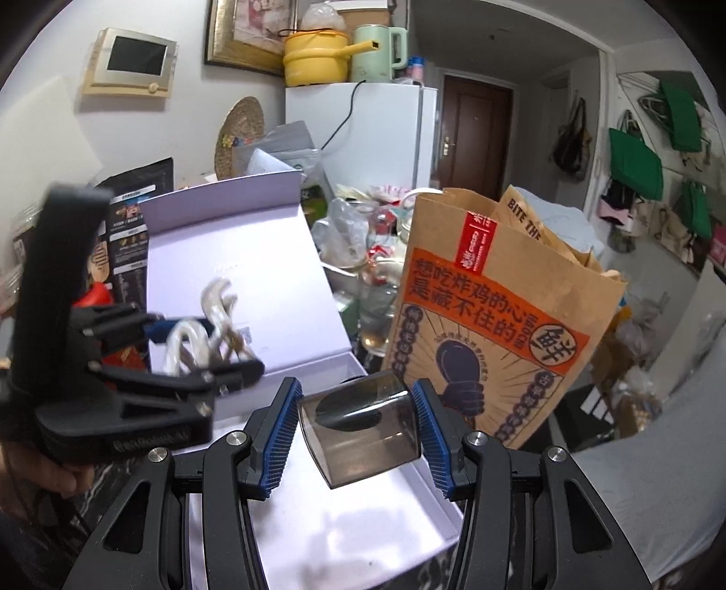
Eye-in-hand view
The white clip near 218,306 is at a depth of 174 millimetres.
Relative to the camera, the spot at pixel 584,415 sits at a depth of 878 millimetres.
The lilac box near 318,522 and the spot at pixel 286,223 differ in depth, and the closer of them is the lilac box near 318,522.
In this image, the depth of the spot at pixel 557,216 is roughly 489 millimetres.
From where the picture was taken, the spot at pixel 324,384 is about 312 millimetres away.
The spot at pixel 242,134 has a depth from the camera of 507 millimetres.
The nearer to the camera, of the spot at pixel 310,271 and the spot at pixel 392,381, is the spot at pixel 392,381.
